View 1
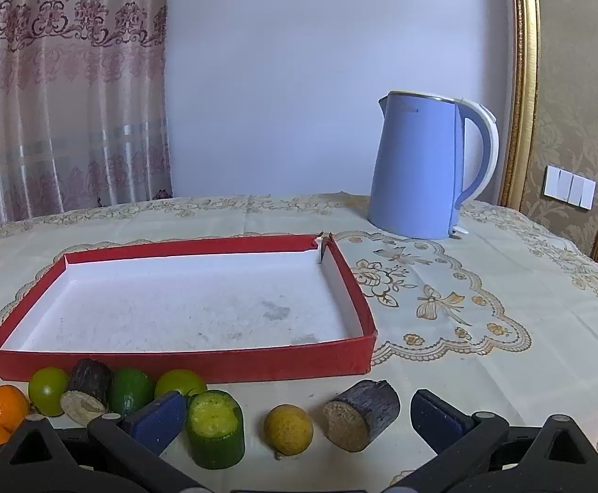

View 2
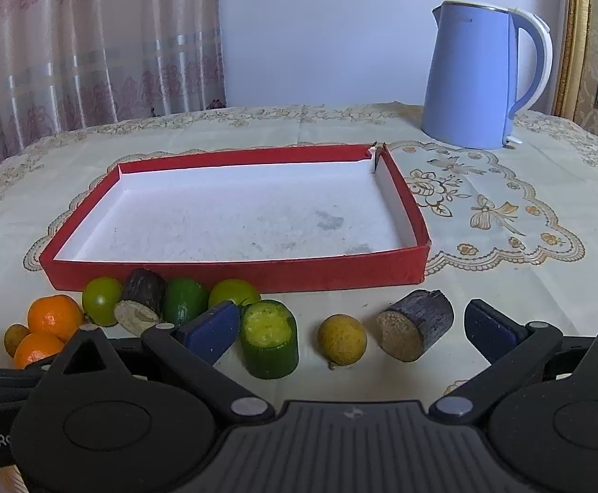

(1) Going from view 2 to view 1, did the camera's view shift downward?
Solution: no
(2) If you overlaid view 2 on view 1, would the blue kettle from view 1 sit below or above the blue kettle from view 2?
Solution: below
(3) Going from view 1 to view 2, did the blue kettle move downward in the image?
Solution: no
